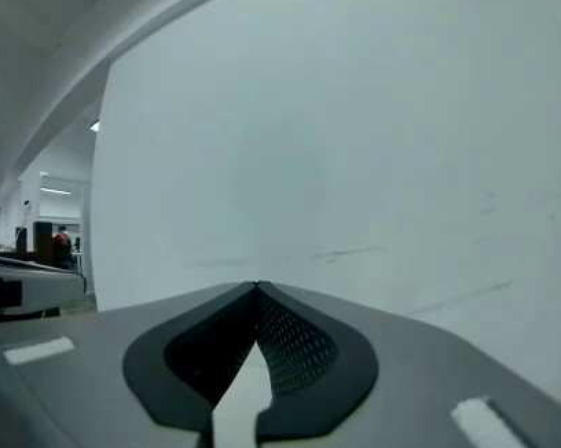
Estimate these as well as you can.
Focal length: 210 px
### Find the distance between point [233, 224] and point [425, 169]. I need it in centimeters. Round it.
46

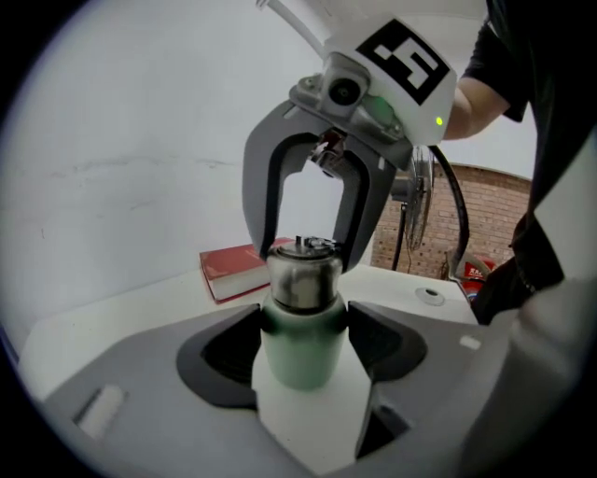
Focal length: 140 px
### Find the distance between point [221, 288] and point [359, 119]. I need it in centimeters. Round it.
28

